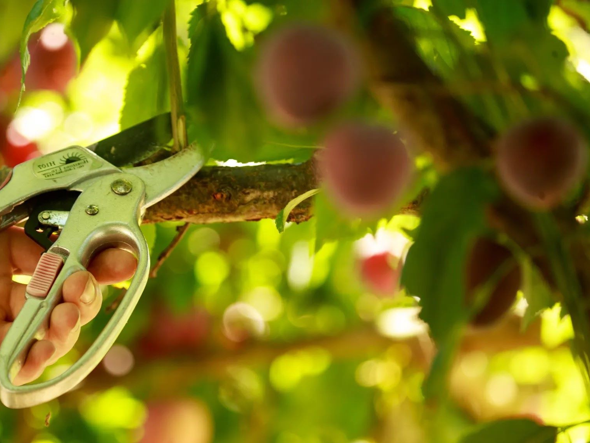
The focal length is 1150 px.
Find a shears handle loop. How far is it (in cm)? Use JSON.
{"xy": [76, 252], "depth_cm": 55.8}
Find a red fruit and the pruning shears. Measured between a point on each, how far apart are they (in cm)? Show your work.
Red fruit: pixel (306, 73), depth ≈ 57.9 cm
Pruning shears: pixel (81, 230), depth ≈ 56.8 cm
Difference in the image plane ≈ 13.7 cm
Depth difference = 57.9 - 56.8 = 1.1 cm
Straight-line distance = √(difference in the image plane² + depth difference²) = √(13.7² + 1.1²) = 13.7 cm
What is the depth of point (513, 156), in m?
0.527
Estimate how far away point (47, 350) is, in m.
0.526
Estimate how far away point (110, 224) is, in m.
0.568
